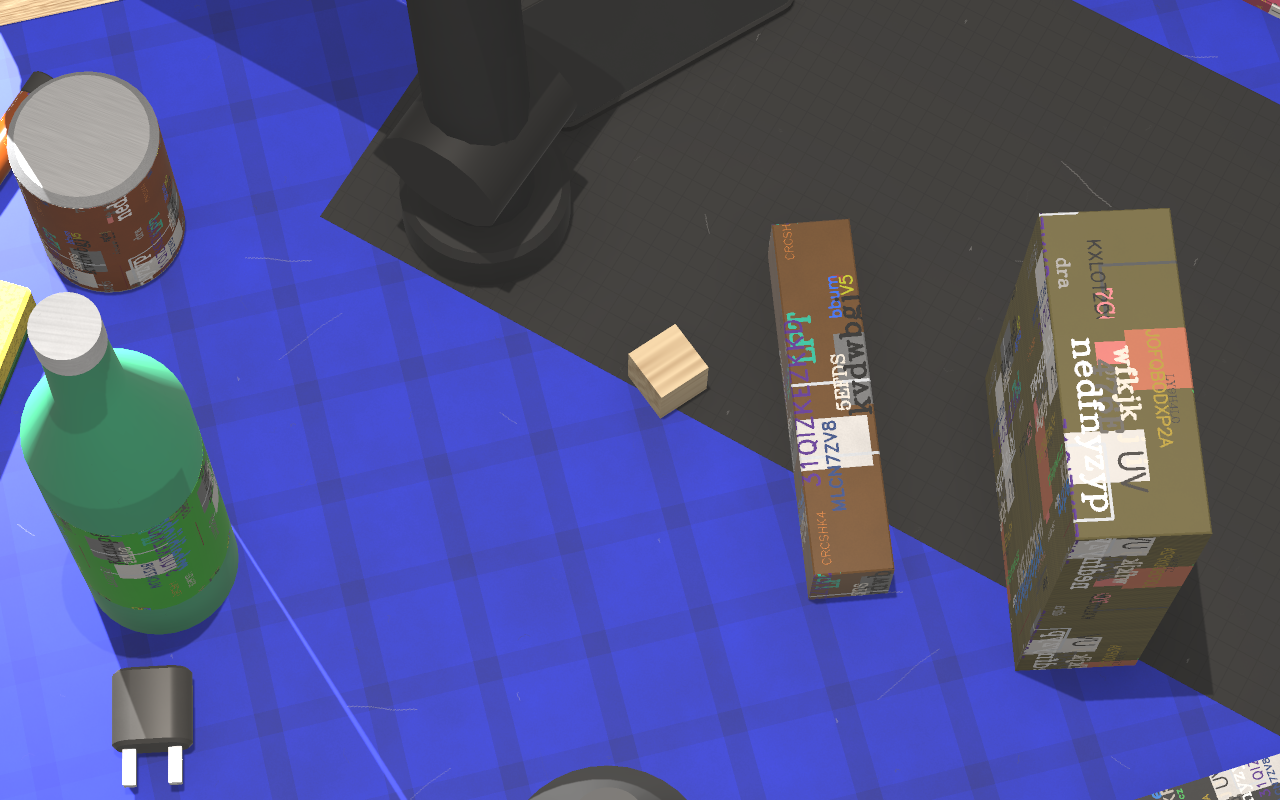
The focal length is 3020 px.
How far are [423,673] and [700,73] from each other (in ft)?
1.180

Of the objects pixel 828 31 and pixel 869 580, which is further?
pixel 828 31

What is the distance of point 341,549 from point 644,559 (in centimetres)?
15.1

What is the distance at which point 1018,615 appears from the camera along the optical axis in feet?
4.828

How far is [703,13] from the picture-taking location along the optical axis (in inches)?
63.51

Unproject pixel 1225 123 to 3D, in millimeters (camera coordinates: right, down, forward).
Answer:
(310, -147, 1603)

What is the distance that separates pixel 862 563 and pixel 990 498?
92mm

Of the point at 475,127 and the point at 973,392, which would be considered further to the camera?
the point at 973,392

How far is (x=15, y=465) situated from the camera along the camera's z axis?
1522mm

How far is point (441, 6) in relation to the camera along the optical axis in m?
1.330

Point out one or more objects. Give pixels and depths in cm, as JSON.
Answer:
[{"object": "plug", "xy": [152, 716], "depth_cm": 145.4}, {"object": "block", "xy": [667, 371], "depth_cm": 151.5}]

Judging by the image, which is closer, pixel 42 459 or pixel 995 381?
pixel 42 459

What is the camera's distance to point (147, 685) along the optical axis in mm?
1459

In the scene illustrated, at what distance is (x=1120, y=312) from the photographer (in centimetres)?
134.3

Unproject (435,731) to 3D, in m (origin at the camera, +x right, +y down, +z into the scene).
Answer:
(-0.100, 0.162, 1.475)

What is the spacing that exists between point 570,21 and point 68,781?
47.8cm

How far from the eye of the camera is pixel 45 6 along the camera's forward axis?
2.637 meters

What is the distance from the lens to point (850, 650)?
1493 millimetres
